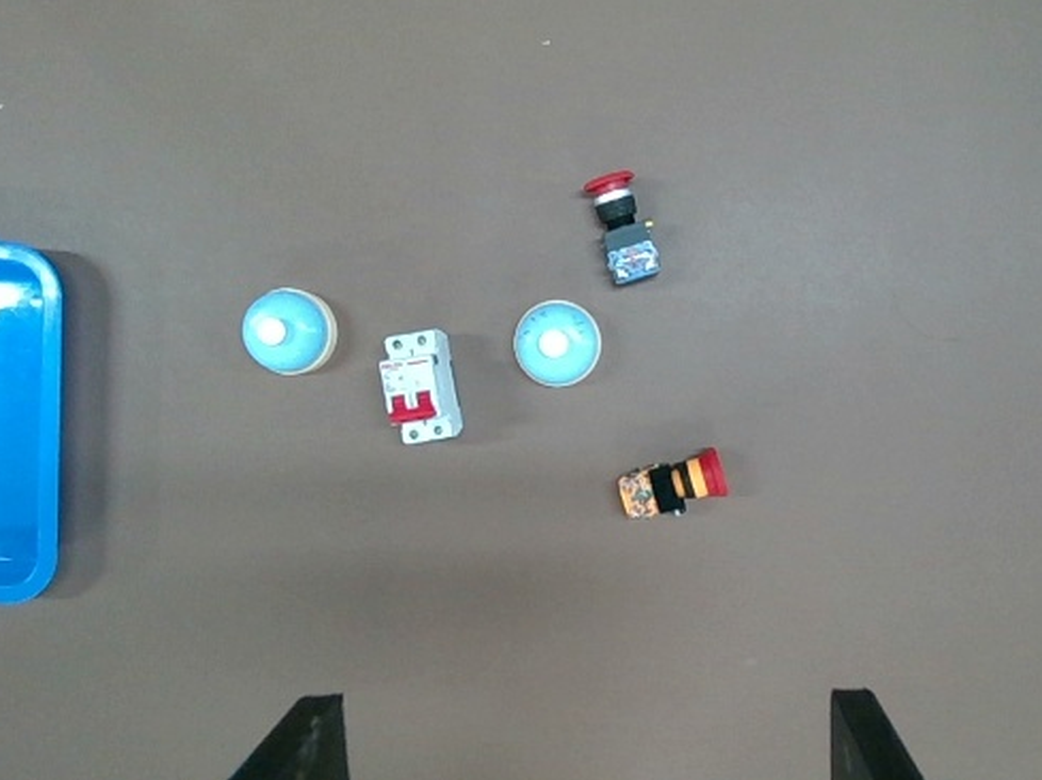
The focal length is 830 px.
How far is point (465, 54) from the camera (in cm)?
60.6
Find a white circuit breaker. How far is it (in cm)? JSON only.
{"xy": [416, 382], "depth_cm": 55.9}
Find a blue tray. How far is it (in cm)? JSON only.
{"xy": [9, 307], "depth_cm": 61.1}
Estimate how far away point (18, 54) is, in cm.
60.1
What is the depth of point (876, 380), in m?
0.63
